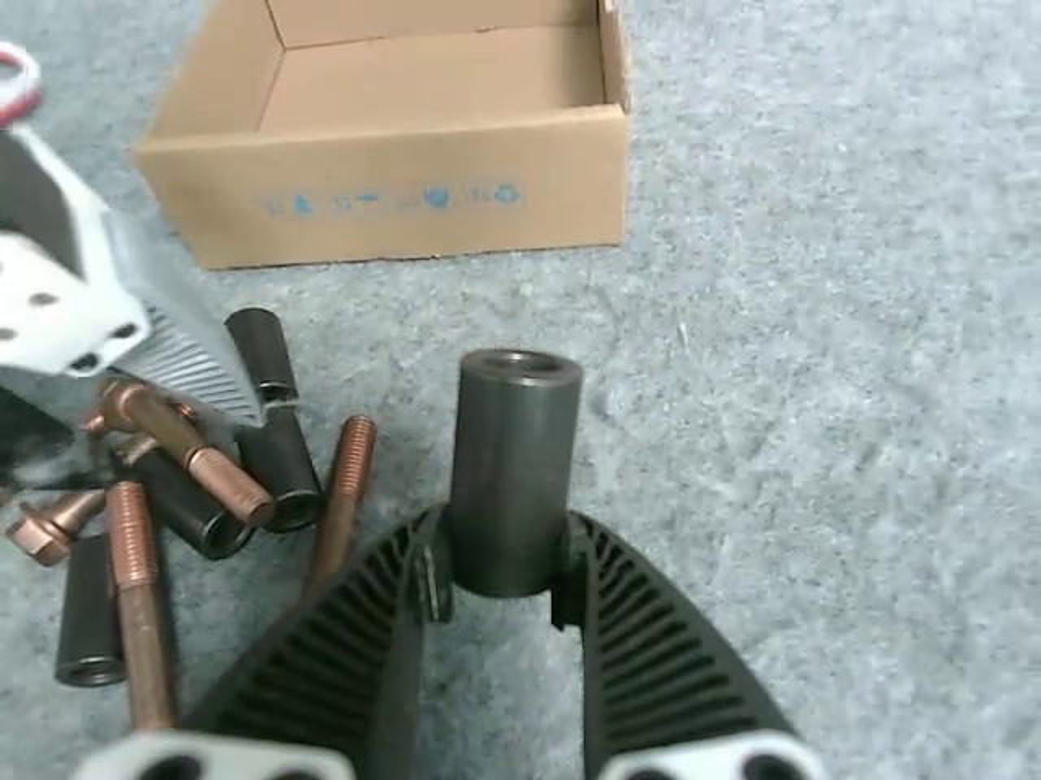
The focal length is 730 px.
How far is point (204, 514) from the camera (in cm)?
18.8
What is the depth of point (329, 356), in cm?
23.4
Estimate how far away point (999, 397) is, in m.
0.20
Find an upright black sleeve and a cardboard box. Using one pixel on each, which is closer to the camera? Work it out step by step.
Upright black sleeve: pixel (514, 463), depth ≈ 10.7 cm
Cardboard box: pixel (391, 147), depth ≈ 21.3 cm
Compare the depths: 10.7 < 21.3
Closer: upright black sleeve
